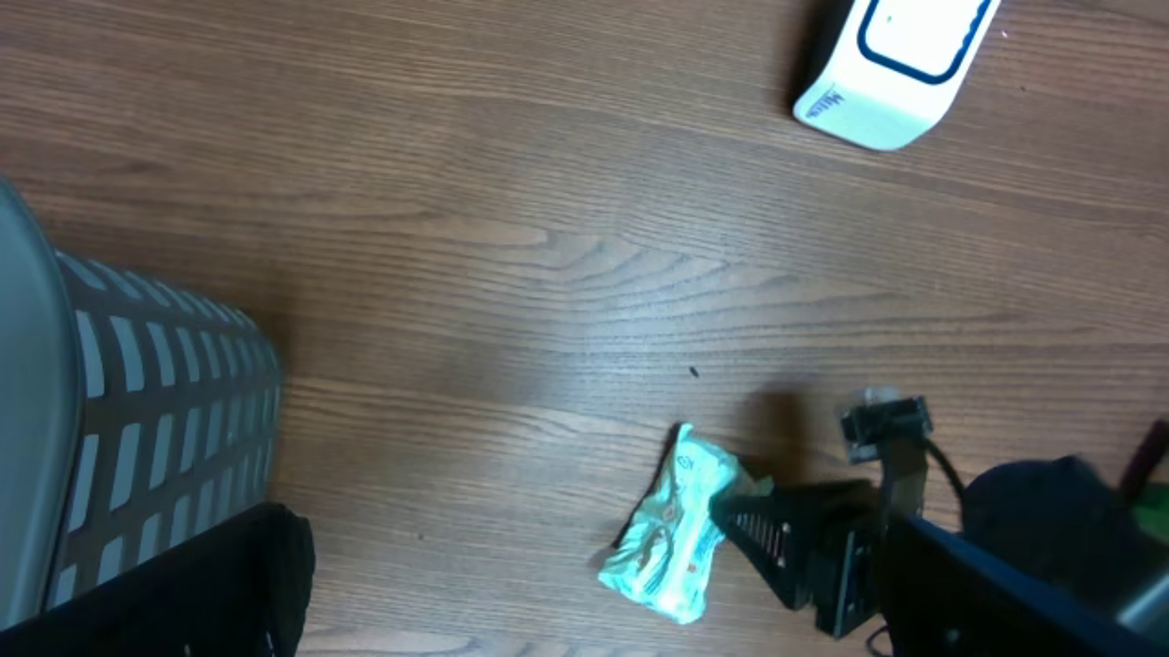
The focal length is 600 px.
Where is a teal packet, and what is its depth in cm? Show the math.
Position in the image: (654, 572)
Endpoints: (644, 605), (728, 453)
Size in pixels = sqrt((728 - 644)**2 + (605 - 453)**2) = 174 px
Real size ~ 11.3 cm
Distance = focal length * real size / size in pixels = 600 * 11.3 / 174 = 39.0 cm
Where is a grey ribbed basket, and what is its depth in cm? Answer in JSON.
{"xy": [168, 448], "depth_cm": 21.5}
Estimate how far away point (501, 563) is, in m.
0.41
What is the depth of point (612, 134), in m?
0.42
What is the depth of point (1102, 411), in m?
0.47
